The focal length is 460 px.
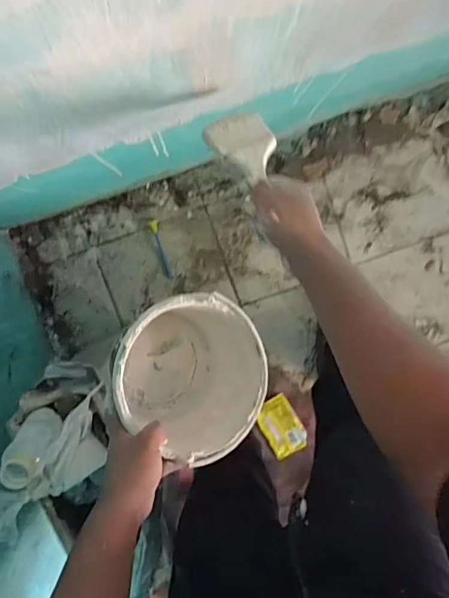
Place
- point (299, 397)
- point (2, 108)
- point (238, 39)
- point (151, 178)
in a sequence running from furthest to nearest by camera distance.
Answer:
point (299, 397)
point (151, 178)
point (238, 39)
point (2, 108)

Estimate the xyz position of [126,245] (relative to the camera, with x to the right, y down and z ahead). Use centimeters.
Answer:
(-25.2, -13.6, 114.7)

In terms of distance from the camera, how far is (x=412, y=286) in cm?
121.4

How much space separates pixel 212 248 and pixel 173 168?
0.22 meters

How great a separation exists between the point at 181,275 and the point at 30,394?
56.7cm

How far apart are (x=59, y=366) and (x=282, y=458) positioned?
2.415 feet

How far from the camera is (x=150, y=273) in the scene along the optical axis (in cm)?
115.2

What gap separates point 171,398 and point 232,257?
1.928 feet

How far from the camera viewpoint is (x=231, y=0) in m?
0.34

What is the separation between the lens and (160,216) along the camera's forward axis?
1142 millimetres

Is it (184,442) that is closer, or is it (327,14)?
(327,14)

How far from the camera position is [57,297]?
115.7 cm

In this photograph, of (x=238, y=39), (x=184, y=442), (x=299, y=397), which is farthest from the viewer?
(x=299, y=397)

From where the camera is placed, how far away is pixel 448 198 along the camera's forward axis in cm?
118.1

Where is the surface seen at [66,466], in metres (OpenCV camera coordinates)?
(-0.234, 0.247, 0.665)

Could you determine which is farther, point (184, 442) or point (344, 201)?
point (344, 201)

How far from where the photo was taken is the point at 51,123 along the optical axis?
462 mm

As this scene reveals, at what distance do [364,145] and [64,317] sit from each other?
2.896 ft

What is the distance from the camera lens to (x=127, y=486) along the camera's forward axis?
1.440 feet

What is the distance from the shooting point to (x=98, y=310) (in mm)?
1174

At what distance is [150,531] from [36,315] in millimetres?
620

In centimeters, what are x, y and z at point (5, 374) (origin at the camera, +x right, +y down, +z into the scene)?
(-43.3, 15.0, 88.0)

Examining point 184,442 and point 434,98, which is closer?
point 184,442
